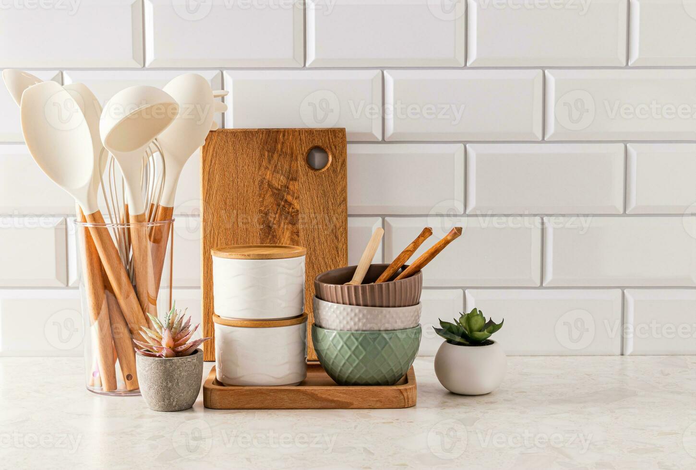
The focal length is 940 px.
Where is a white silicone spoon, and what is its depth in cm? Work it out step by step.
Pixel: (96, 271)
Opposite edges: (81, 83), (127, 388)
Size in the image = sqrt((127 - 81)**2 + (388 - 83)**2) = 308 px
True size ~ 34.2 cm
Depth = focal length * true size / size in the image = 940 * 34.2 / 308 = 104.4 cm
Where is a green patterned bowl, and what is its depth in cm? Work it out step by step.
Pixel: (366, 354)
Opposite edges: (317, 354), (417, 352)
Size in the image = sqrt((417 - 317)**2 + (354 - 352)**2) = 100 px
True size ~ 10.7 cm
Depth = focal length * true size / size in the image = 940 * 10.7 / 100 = 100.6 cm
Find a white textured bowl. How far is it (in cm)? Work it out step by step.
Pixel: (364, 316)
Opposite edges: (314, 315), (420, 318)
Size in the image = sqrt((420 - 314)**2 + (318 - 315)**2) = 106 px
True size ~ 11.3 cm
Depth = focal length * true size / size in the image = 940 * 11.3 / 106 = 100.2 cm
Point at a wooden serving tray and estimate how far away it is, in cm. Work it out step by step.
Pixel: (309, 393)
Opposite edges: (203, 395), (416, 393)
Size in the image = sqrt((416 - 203)**2 + (395 - 393)**2) = 213 px
True size ~ 22.7 cm
Depth = focal length * true size / size in the image = 940 * 22.7 / 213 = 100.2 cm
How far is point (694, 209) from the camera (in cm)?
120.9
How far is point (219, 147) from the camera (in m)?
1.17
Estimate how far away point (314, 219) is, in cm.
117.7
